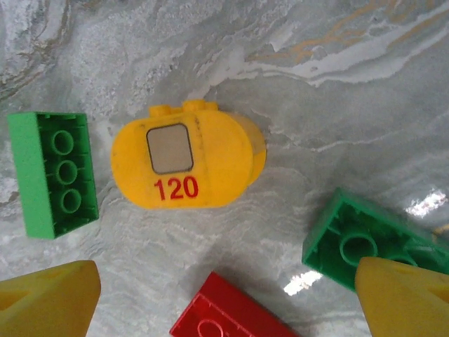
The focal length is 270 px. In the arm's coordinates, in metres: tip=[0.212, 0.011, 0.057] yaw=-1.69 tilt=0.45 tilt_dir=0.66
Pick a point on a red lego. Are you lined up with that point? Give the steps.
Red lego: at (220, 312)
Going straight down, the gripper lands at: (257, 227)
Offset right in the image ≈ -0.015 m
Offset up in the image ≈ -0.038 m
Image right, in the arm's axes = (cos(yaw), sin(yaw)) = (cos(-1.69), sin(-1.69)) = (-0.119, -0.993)
Image up, in the arm's axes = (-sin(yaw), cos(yaw)) = (0.993, -0.119)
Move = offset right * image right + offset up * image up = -0.015 * (-0.119, -0.993) + (-0.038) * (0.993, -0.119) = (-0.036, 0.019) m
New position = tip + move = (0.212, 0.011) + (-0.036, 0.019) = (0.176, 0.030) m
Distance to move = sqrt((-0.036)^2 + 0.019^2) = 0.041 m
Lined up (within 0.02 m)? 0.041 >= 0.02, so no
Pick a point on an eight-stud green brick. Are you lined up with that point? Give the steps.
Eight-stud green brick: at (50, 145)
Going straight down, the gripper lands at: (257, 227)
Offset right in the image ≈ -0.103 m
Offset up in the image ≈ 0.042 m
Image right, in the arm's axes = (cos(yaw), sin(yaw)) = (cos(-1.69), sin(-1.69)) = (-0.119, -0.993)
Image up, in the arm's axes = (-sin(yaw), cos(yaw)) = (0.993, -0.119)
Move = offset right * image right + offset up * image up = -0.103 * (-0.119, -0.993) + 0.042 * (0.993, -0.119) = (0.054, 0.097) m
New position = tip + move = (0.212, 0.011) + (0.054, 0.097) = (0.266, 0.108) m
Distance to move = sqrt(0.054^2 + 0.097^2) = 0.111 m
Lined up (within 0.02 m)? 0.111 >= 0.02, so no
